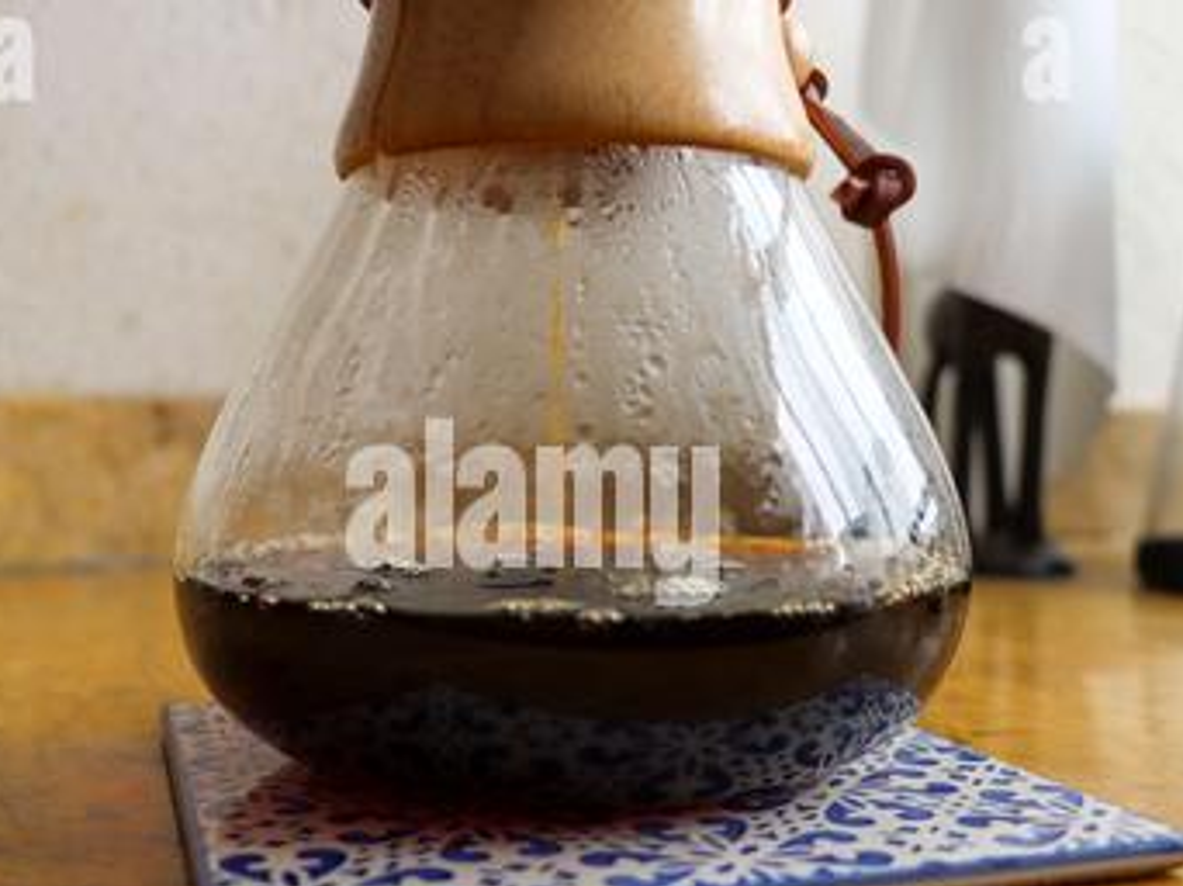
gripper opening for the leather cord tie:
1.4 centimeters
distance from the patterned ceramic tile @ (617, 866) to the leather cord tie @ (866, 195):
13.3 centimeters
